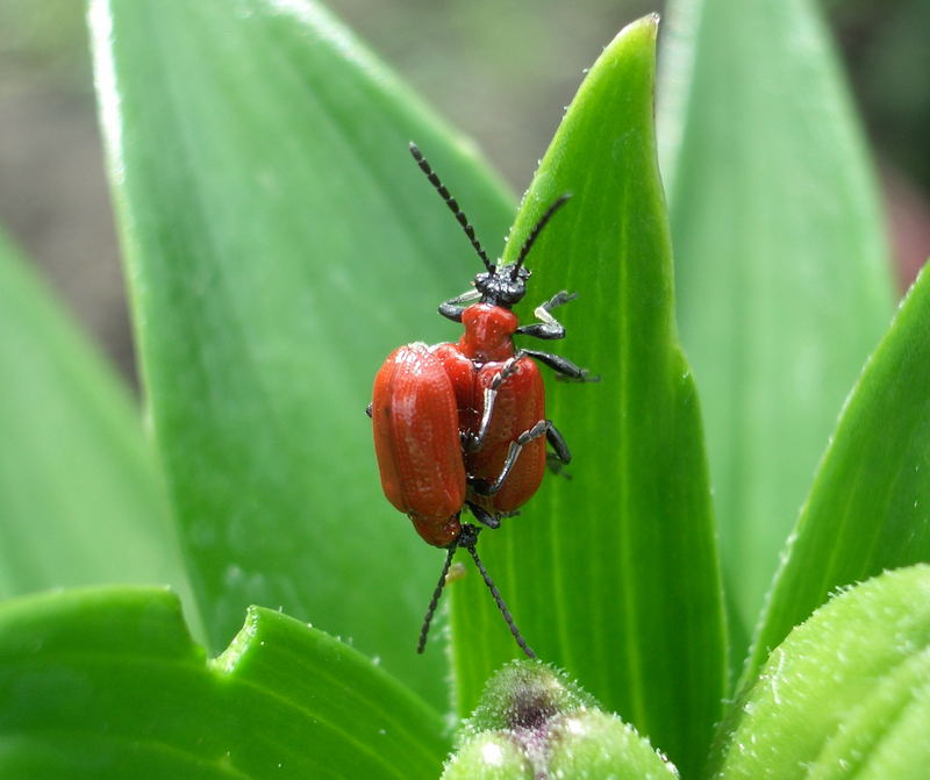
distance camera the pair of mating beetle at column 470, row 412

50 mm, roughly.

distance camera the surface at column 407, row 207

53 mm, roughly.

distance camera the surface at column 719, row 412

57 mm, roughly.

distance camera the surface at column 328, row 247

52 mm, roughly.

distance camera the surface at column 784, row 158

59 mm, roughly.

